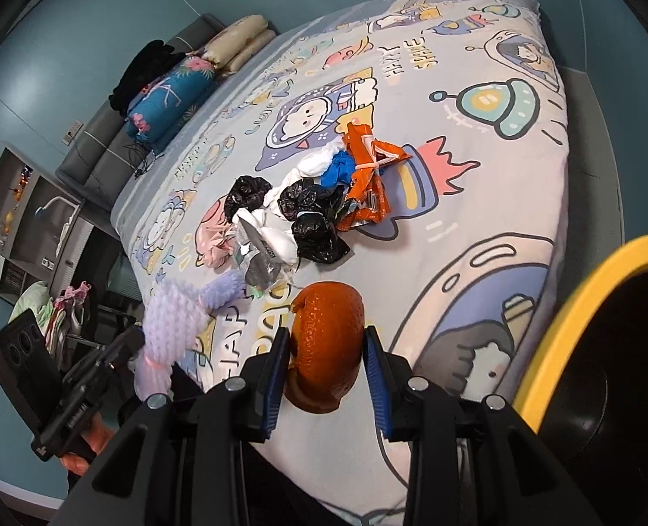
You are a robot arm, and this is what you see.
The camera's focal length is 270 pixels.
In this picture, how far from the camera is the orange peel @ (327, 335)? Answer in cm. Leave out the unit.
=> 9.9
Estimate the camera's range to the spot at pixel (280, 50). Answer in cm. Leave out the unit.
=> 103.2
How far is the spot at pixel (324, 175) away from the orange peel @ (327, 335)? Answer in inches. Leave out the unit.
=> 11.2
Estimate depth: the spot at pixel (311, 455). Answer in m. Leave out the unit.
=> 0.205
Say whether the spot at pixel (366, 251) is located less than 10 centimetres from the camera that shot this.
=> no
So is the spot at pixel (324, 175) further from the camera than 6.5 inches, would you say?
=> yes
